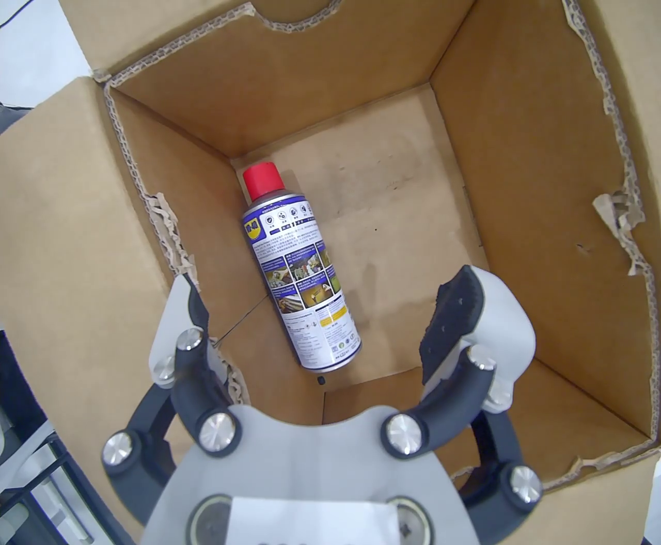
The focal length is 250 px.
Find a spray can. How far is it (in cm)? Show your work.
Position in the image: (299, 279)
Edge pixels: (257, 163), (334, 370)
Apparent size = √((334 − 257)² + (370 − 163)²) = 221 px
Real size ≈ 19.2 cm
Distance = focal length × real size / apparent size = 250 × 19.2 / 221 = 21.7 cm
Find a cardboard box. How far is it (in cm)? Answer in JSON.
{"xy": [522, 154], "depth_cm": 15.7}
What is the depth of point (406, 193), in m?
0.250
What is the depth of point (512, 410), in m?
0.185
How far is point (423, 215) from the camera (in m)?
0.252
